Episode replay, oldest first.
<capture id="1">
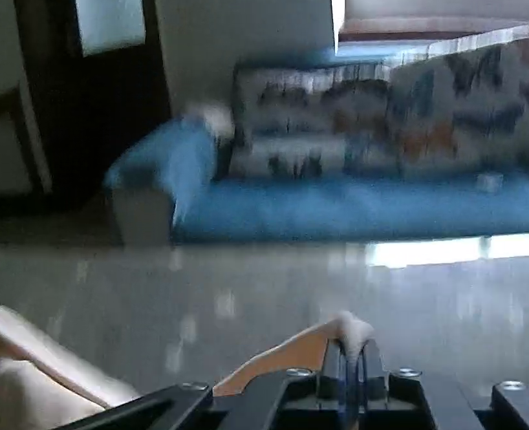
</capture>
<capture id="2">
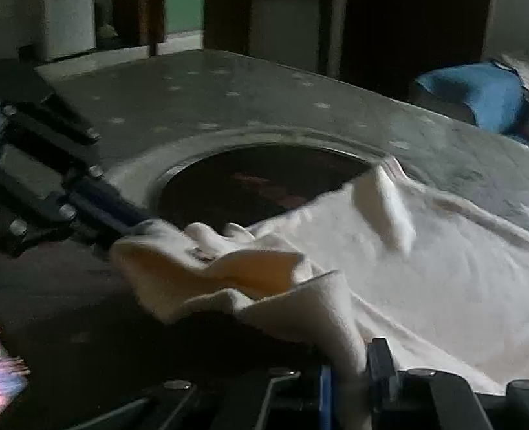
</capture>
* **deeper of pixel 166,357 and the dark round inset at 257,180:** the dark round inset at 257,180
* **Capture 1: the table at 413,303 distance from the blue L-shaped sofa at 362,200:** 3.2 ft
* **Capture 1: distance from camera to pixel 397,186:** 4.8 ft
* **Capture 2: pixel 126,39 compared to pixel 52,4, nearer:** pixel 52,4
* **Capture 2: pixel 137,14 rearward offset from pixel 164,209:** 11.8 ft
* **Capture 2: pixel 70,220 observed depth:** 0.8 ft
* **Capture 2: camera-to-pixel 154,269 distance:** 0.7 ft
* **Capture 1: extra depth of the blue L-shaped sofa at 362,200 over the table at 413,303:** 3.2 ft
